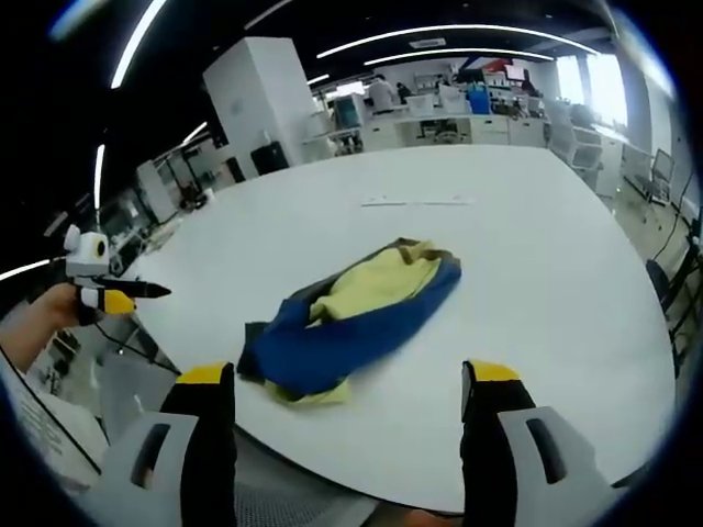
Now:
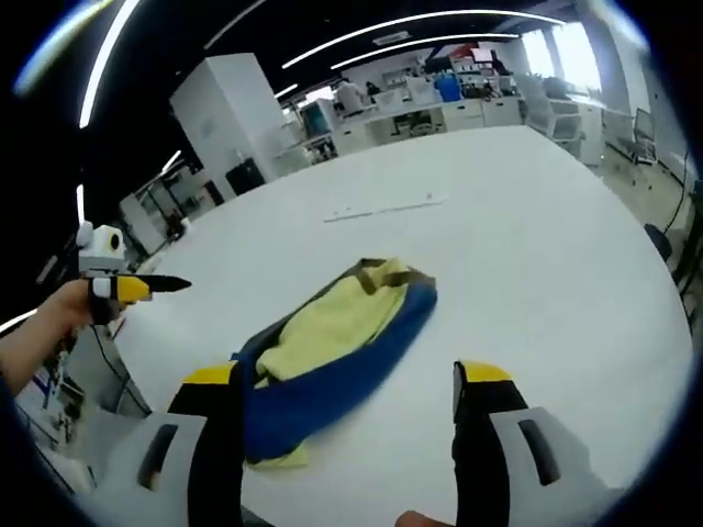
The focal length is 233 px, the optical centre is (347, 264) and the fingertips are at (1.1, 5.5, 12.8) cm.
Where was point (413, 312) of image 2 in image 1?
[443, 281]
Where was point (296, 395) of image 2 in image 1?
[341, 337]
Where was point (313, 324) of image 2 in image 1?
[364, 279]
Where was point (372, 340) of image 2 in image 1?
[412, 296]
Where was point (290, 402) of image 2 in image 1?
[335, 342]
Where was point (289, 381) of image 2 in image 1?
[342, 321]
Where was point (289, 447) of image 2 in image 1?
[331, 384]
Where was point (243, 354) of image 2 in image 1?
[291, 305]
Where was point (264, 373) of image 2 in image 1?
[318, 315]
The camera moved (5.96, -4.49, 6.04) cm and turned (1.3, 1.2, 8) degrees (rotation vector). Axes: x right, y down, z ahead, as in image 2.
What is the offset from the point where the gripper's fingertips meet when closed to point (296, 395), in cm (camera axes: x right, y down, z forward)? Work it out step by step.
Same point in image 1: (341, 337)
Lens distortion: too large to triangulate
Depth ~ 20.5 cm
Right of the camera ~ -5.2 cm
Down from the camera ~ 13.3 cm
From the fingertips = (right, down, depth) - fingertips = (-5.2, 13.3, 20.5) - (1.1, 5.5, 12.8) = (-6.3, 7.8, 7.7) cm
Would the fingertips close on that exact spot? no
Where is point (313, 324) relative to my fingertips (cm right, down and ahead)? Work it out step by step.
Same point in image 1: (364, 279)
Lens distortion: small
Corrected for the turn = (364, 279) rotated by (-1.3, -1.2, -8) degrees = (361, 282)
Disparity in x = 361 - 313 = 48 px
Pixels from centre = 361 - 347 = 14 px
Depth = (focal length * move right - pixels from centre * move ahead) / disparity = (233 * 5.96 - 14 * 6.04) / 48 = (1388.68 - 84.56) / 48 = 1304.12 / 48 = 27.2 cm
Right of the camera ~ -4.0 cm
Down from the camera ~ 7.2 cm
From the fingertips = (right, down, depth) - fingertips = (-4.0, 7.2, 27.2) - (1.1, 5.5, 12.8) = (-5.1, 1.7, 14.4) cm
Would the fingertips close on that exact spot? no
